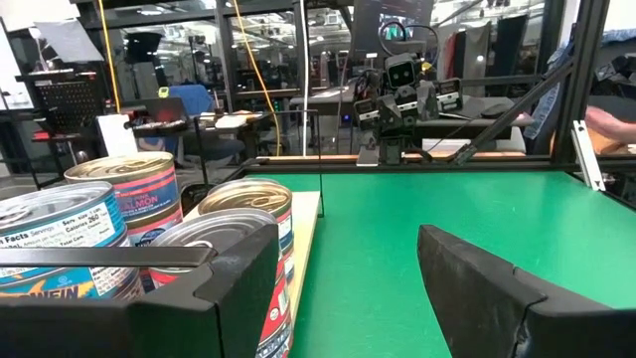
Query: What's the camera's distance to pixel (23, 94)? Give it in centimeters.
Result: 264.4 centimeters
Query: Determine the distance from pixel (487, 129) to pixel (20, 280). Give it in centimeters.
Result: 79.7 centimeters
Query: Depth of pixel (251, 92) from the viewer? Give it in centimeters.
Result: 297.7 centimeters
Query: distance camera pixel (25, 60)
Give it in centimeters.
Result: 293.0 centimeters
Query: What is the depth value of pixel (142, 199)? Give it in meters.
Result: 0.275 meters
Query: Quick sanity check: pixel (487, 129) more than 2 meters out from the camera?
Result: no
